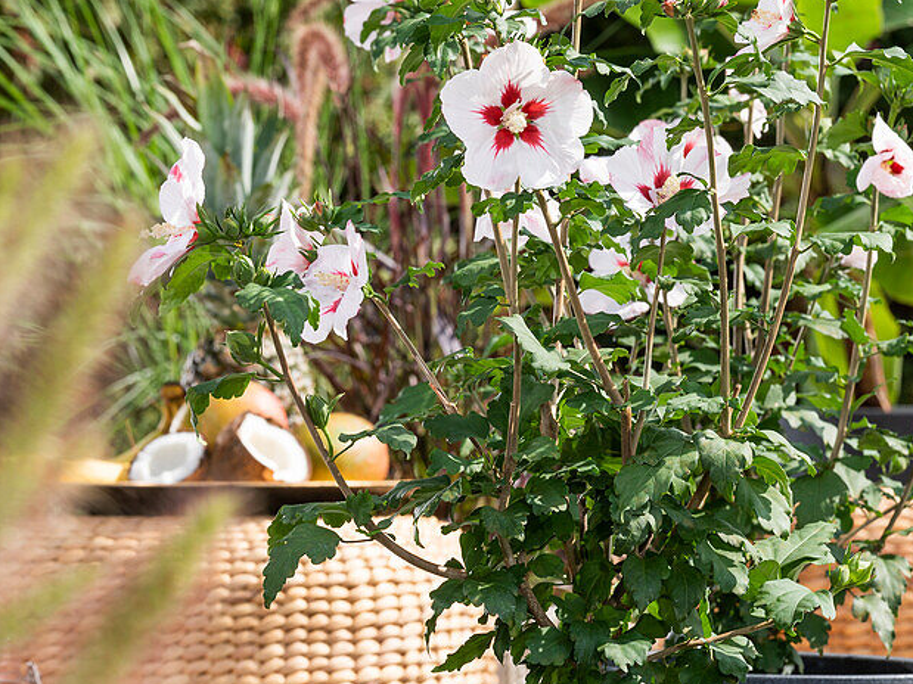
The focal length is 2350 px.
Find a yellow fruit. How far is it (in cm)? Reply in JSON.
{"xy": [348, 453], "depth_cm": 221.6}
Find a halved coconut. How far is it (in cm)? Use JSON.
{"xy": [255, 453], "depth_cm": 216.9}
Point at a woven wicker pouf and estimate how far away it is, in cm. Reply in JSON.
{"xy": [254, 658], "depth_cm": 201.9}
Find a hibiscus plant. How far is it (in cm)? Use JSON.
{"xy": [615, 273], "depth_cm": 185.1}
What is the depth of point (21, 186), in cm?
104.6
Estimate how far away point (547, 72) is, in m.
1.67
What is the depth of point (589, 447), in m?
1.80
